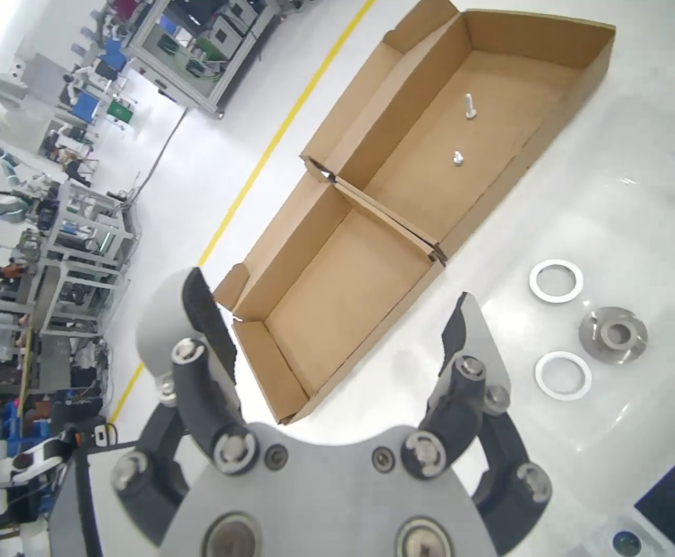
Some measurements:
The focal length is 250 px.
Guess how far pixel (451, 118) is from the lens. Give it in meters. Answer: I'd estimate 0.39 meters.
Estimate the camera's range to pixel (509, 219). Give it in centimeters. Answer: Maybe 31 centimeters.
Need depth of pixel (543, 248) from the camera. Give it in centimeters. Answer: About 29 centimeters from the camera.
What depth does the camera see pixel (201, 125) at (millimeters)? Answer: Maybe 2770 millimeters.
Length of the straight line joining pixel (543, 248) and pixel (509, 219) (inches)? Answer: It's about 2 inches.
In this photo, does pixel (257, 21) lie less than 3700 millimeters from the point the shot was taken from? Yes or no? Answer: Yes.
